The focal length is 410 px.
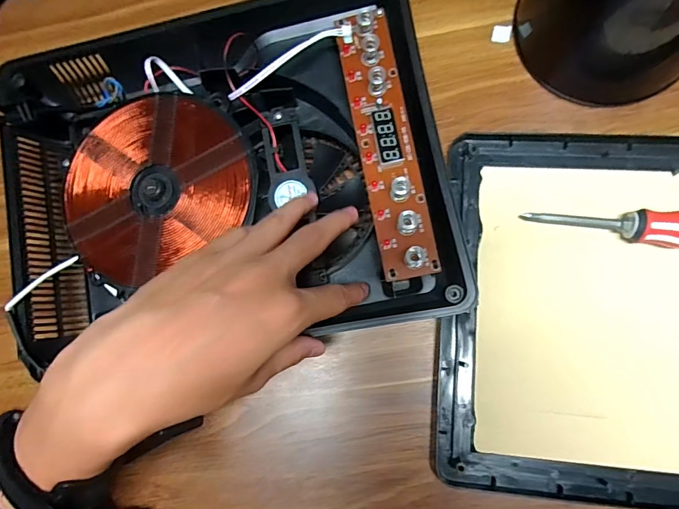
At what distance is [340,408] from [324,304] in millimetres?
132

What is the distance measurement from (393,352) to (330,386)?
0.06 m

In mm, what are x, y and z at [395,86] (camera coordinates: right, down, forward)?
(41, -125, 322)

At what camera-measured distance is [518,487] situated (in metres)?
0.30

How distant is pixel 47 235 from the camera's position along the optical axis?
335 millimetres

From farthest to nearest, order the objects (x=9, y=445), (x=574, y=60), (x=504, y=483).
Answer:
(x=574, y=60)
(x=504, y=483)
(x=9, y=445)

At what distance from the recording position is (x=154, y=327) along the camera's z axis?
182mm

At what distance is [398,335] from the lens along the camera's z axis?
33.7 cm

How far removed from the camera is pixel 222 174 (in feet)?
1.03

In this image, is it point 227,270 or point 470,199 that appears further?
point 470,199

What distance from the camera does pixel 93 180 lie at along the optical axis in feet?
1.06

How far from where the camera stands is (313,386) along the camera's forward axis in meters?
0.33

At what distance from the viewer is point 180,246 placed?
305 mm

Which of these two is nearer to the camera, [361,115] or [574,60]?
[361,115]

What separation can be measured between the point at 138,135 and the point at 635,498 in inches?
18.24

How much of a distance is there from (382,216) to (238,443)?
21.8 centimetres

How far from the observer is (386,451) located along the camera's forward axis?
0.32 meters

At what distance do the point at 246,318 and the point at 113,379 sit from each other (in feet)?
0.21

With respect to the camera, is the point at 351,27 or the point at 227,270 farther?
the point at 351,27

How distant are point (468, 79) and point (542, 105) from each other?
0.07 m

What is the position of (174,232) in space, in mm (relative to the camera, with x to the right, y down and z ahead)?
(-126, -16, 308)

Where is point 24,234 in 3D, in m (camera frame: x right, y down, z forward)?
(-0.253, -0.015, 0.319)

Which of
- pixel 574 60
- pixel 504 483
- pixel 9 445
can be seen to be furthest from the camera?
pixel 574 60
